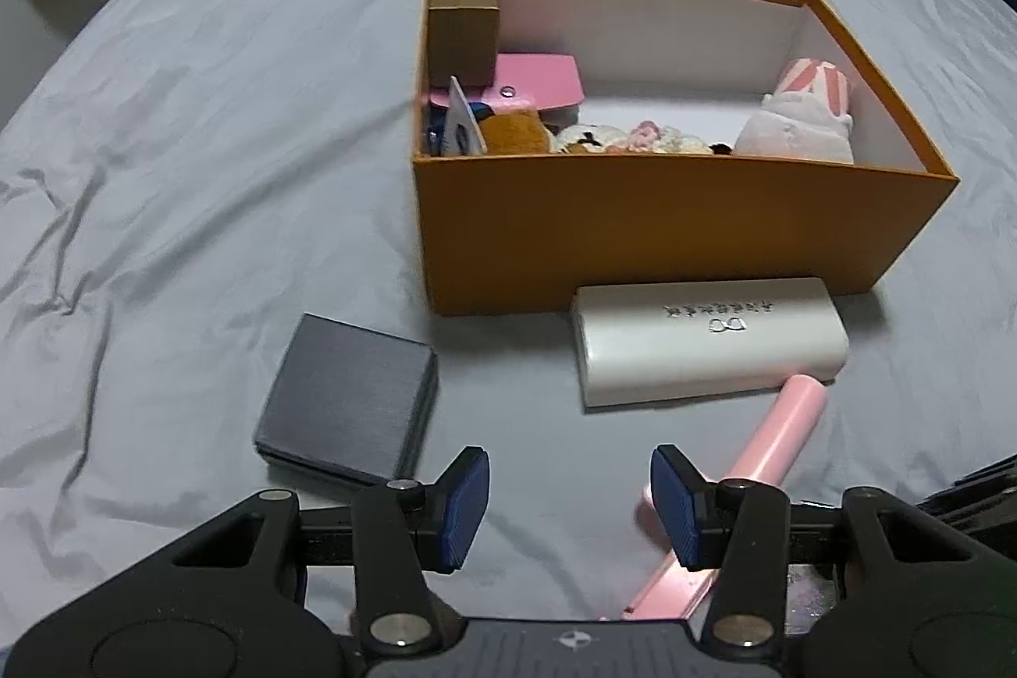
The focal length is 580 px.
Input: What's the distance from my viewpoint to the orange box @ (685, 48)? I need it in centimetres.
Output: 40.4 cm.
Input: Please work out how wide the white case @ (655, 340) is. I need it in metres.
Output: 0.060 m.
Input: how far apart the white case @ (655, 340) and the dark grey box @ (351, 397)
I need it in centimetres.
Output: 14.9 cm.
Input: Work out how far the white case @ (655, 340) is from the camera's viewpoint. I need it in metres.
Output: 0.291 m.
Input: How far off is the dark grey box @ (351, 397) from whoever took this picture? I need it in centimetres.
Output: 24.5 cm.
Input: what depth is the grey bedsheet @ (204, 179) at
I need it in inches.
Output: 12.8 in.
